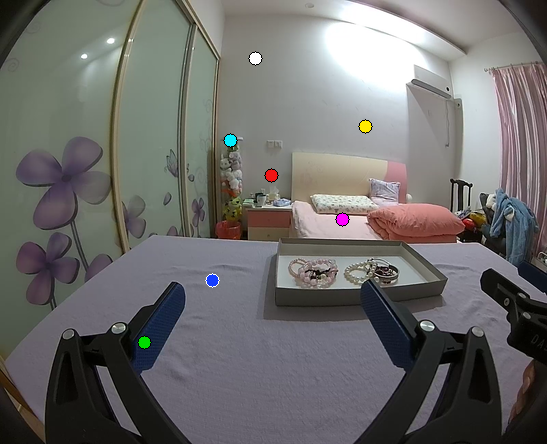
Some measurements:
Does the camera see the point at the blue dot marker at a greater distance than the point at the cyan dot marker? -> No.
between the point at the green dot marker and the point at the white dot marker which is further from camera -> The point at the white dot marker.
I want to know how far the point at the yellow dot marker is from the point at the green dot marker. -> 2.7 metres.
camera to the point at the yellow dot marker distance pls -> 2.2 metres.
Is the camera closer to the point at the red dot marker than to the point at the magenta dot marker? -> No.
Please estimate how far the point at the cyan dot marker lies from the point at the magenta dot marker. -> 1.4 metres.
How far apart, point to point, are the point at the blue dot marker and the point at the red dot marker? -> 2.1 metres.
